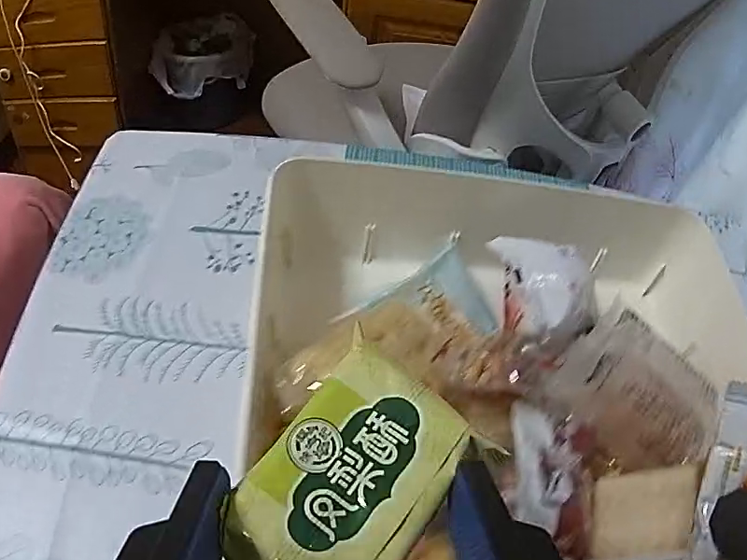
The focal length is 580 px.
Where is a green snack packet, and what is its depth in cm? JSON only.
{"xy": [350, 494], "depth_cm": 11.2}
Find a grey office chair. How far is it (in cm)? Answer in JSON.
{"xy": [599, 8], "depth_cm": 44.5}
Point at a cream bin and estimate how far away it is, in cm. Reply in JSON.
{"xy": [308, 192], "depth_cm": 36.3}
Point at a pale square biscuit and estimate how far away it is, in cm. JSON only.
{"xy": [643, 512], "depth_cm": 26.9}
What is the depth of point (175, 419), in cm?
34.1
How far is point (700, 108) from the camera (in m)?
0.62
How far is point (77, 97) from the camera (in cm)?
116.9
